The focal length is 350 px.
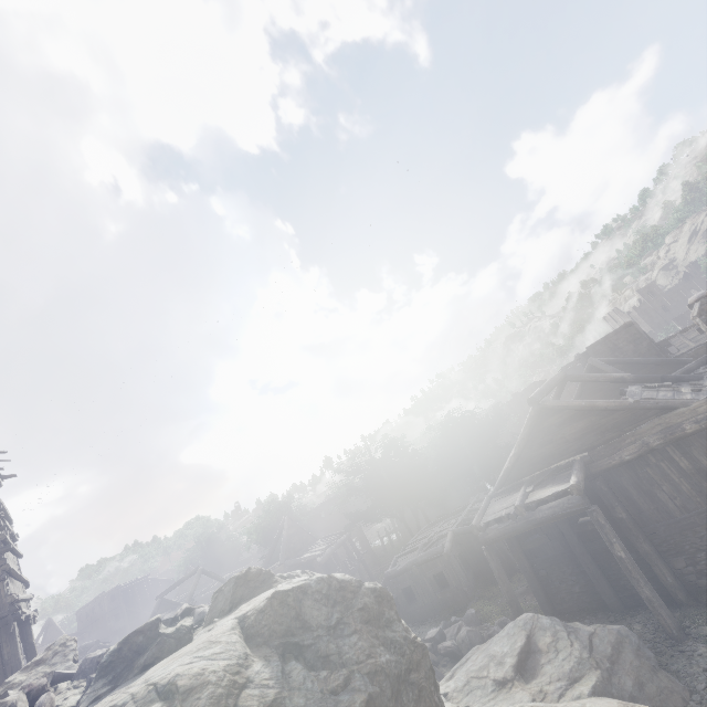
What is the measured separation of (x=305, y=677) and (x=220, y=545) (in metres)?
69.3

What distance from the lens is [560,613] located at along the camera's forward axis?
14.4 m

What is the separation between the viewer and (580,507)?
12.1 m

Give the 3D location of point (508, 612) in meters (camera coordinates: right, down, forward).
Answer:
(7.25, 12.10, 16.52)

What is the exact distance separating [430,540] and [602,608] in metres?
10.9

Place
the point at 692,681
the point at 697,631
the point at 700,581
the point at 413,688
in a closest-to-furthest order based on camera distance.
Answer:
1. the point at 413,688
2. the point at 692,681
3. the point at 697,631
4. the point at 700,581

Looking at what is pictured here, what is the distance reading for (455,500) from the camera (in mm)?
42531

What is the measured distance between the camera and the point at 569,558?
14.2 m

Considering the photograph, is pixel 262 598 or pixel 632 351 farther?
pixel 632 351

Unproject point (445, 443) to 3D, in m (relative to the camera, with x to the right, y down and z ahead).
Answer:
(9.49, 9.26, 36.38)

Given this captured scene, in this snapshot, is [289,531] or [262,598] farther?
[289,531]

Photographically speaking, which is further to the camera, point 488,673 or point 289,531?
point 289,531

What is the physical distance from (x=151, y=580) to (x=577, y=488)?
74392 millimetres

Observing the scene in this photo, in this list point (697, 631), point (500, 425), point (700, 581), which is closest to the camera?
point (697, 631)

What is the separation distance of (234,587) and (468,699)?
742 cm

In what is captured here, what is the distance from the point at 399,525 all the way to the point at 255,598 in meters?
44.5

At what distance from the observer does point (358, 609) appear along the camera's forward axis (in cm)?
651

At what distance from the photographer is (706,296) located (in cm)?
1359

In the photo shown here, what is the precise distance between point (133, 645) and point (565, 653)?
11028 mm

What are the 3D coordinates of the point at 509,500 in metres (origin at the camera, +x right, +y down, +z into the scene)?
(6.50, 6.13, 14.70)

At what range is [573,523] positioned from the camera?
14.0 meters

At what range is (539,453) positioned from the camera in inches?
591

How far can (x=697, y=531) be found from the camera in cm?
1165
